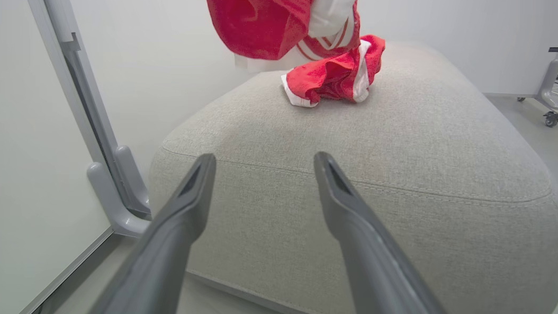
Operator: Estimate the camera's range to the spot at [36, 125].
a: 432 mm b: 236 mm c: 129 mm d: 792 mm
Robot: a
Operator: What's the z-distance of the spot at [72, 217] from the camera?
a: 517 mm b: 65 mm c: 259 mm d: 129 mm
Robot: a
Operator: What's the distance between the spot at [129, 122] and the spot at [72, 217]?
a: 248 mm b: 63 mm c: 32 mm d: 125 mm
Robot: a
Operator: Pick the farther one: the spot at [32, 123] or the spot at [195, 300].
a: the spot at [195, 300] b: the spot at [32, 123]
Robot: a
